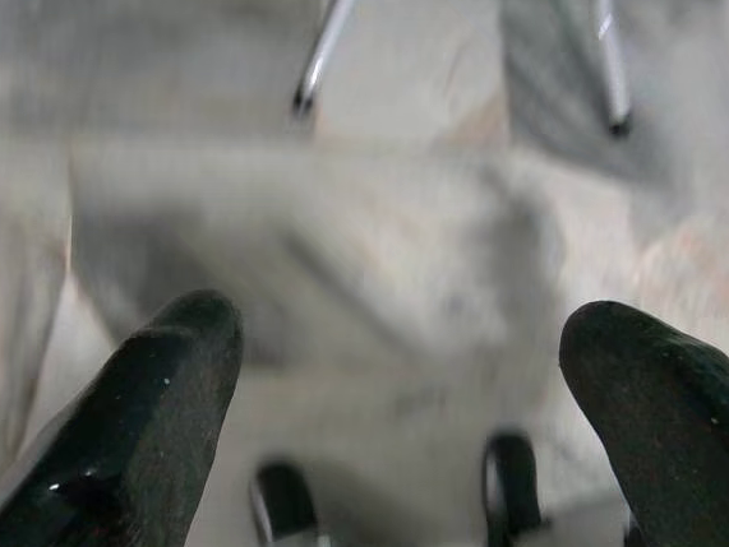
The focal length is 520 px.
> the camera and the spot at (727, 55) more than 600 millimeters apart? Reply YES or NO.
YES
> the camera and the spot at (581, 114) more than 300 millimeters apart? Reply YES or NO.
YES
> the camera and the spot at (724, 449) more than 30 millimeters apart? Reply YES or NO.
YES
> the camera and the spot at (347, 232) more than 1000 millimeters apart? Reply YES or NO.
NO
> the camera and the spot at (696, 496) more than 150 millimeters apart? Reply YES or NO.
NO
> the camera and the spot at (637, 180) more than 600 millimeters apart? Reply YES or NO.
YES
